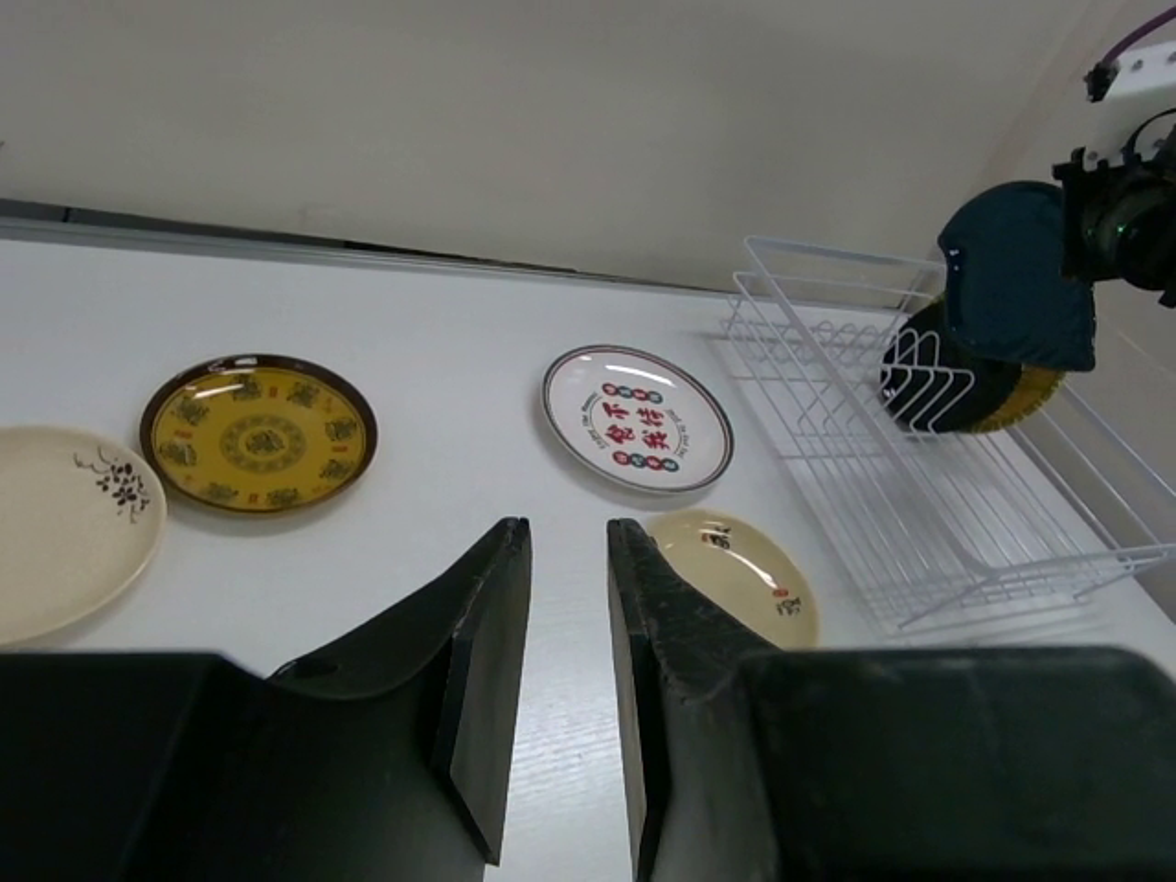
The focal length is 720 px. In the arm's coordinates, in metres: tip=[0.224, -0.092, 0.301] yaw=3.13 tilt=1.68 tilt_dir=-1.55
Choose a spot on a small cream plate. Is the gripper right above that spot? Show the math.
Small cream plate: at (83, 509)
Where the gripper would land: below the image
Offset right in the image: about -0.218 m
Offset up in the image: about 0.178 m
Image right, in the arm's axes = (cos(yaw), sin(yaw)) = (cos(3.13), sin(3.13)) = (-1.000, 0.012)
Image up, in the arm's axes = (-sin(yaw), cos(yaw)) = (-0.012, -1.000)
Move = offset right * image right + offset up * image up = -0.218 * (-1.000, 0.012) + 0.178 * (-0.012, -1.000) = (0.216, -0.181) m
Goal = tip + move = (0.224, -0.092) + (0.216, -0.181) = (0.440, -0.273) m
Length of the move = sqrt(0.216^2 + (-0.181)^2) = 0.282 m
Lined up (within 0.02 m)? 0.282 >= 0.02, so no
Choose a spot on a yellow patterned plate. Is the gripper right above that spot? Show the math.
Yellow patterned plate: at (250, 432)
Where the gripper would land: below the image
Offset right in the image: about -0.153 m
Offset up in the image: about 0.267 m
Image right, in the arm's axes = (cos(yaw), sin(yaw)) = (cos(3.13), sin(3.13)) = (-1.000, 0.012)
Image up, in the arm's axes = (-sin(yaw), cos(yaw)) = (-0.012, -1.000)
Move = offset right * image right + offset up * image up = -0.153 * (-1.000, 0.012) + 0.267 * (-0.012, -1.000) = (0.150, -0.269) m
Goal = tip + move = (0.224, -0.092) + (0.150, -0.269) = (0.374, -0.361) m
Length of the move = sqrt(0.150^2 + (-0.269)^2) = 0.308 m
Lined up (within 0.02 m)? 0.308 >= 0.02, so no
